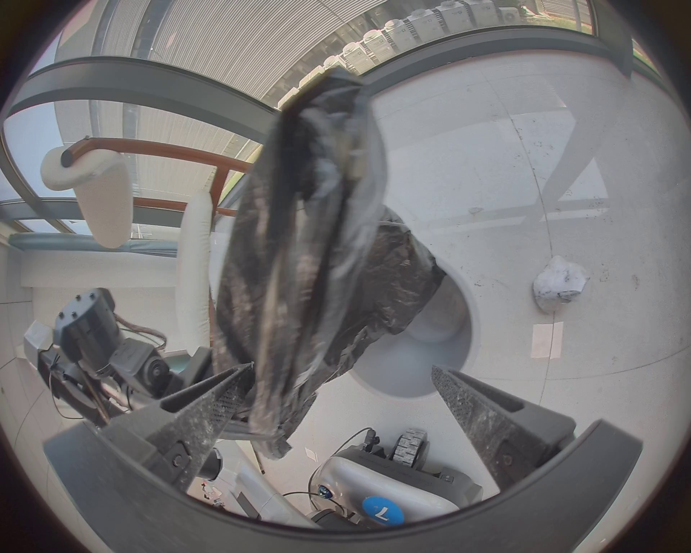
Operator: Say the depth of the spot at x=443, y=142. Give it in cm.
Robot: The camera is 38.8 cm from the spot at x=443, y=142.
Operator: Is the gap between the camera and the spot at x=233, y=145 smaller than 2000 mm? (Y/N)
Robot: Y.
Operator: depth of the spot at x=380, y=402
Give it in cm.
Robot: Its depth is about 50.7 cm.
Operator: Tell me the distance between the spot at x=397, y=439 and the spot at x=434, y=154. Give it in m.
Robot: Roughly 0.836 m in a straight line.
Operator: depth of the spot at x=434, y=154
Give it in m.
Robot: I'd say 0.408 m.
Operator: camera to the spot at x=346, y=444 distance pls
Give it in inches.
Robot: I'd estimate 22.6 in.
